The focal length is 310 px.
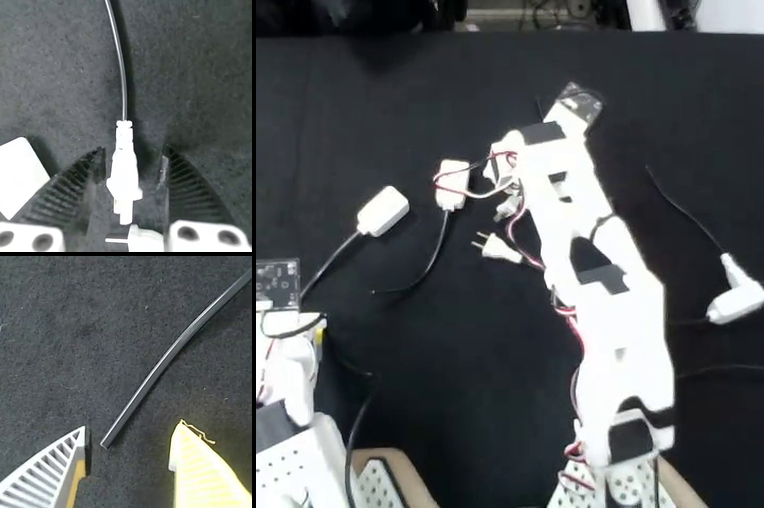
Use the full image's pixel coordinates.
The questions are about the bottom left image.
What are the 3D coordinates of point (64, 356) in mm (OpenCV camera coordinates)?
(-36, -15, 177)

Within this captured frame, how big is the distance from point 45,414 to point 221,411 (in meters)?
0.093

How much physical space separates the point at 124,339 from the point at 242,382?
6.5cm

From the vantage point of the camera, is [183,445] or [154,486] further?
[154,486]

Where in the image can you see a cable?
(176,347)

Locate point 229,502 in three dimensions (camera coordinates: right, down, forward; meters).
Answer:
(0.030, 0.035, 0.090)

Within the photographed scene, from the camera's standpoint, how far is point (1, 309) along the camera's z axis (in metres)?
0.199

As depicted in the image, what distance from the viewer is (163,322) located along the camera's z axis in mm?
168

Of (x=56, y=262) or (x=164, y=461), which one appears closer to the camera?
(x=164, y=461)

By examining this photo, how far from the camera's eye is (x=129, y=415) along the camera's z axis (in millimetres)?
157

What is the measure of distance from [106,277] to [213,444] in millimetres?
114

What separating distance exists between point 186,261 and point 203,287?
2.0 centimetres

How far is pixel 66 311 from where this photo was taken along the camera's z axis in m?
0.186

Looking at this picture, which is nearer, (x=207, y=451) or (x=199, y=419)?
(x=207, y=451)

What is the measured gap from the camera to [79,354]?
0.575ft

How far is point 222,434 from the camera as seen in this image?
0.473 feet

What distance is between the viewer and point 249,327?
0.156m

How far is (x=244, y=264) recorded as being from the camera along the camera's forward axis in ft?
0.548
